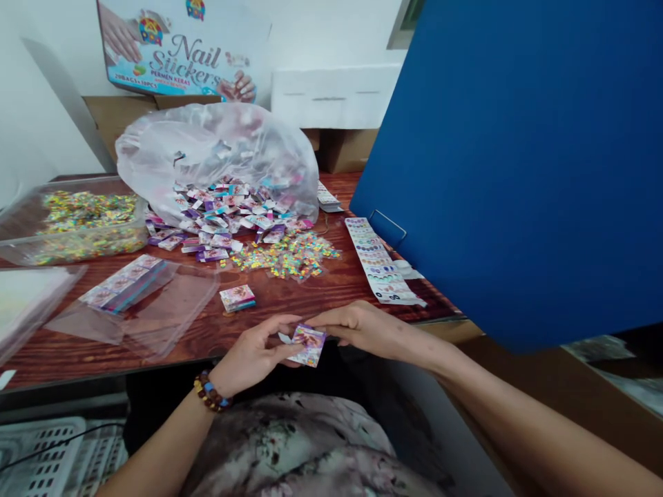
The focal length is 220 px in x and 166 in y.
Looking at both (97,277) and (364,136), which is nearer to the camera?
(97,277)

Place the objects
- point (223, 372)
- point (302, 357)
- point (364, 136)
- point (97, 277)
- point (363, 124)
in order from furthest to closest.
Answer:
point (364, 136) → point (363, 124) → point (97, 277) → point (302, 357) → point (223, 372)

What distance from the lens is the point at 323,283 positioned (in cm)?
51.0

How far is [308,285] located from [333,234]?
25.6cm

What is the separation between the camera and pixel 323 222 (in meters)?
0.730

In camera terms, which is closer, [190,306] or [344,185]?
[190,306]

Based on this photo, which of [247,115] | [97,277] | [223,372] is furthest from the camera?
[247,115]

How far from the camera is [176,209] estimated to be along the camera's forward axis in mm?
491

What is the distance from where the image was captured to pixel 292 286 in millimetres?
478

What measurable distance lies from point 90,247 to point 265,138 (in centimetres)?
63.6

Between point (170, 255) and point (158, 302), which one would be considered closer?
point (158, 302)

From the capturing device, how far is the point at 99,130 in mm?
585

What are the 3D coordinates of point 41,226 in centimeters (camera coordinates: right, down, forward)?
(-78.2, -8.3, 38.1)

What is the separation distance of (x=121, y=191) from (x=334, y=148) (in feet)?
3.084

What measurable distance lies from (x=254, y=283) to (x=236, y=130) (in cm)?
65.3

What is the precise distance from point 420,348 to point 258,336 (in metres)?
0.172

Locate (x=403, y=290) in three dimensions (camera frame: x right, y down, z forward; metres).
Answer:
(0.131, 0.111, 0.502)

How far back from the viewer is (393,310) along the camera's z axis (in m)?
0.492

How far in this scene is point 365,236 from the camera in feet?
2.120

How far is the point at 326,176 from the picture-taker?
115.4 centimetres

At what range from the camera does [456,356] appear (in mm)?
265

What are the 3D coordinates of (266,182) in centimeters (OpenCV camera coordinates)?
(-18.6, -26.0, 62.3)

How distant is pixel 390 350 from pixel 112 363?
40.8 centimetres
